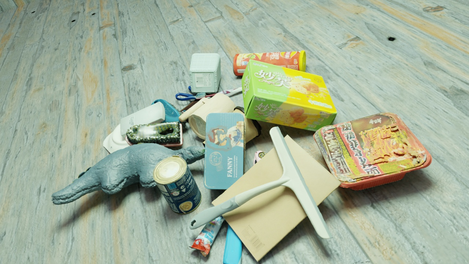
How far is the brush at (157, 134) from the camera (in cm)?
87.1
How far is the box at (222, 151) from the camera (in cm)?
74.1
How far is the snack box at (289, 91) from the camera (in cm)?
82.4
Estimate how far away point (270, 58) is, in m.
0.982
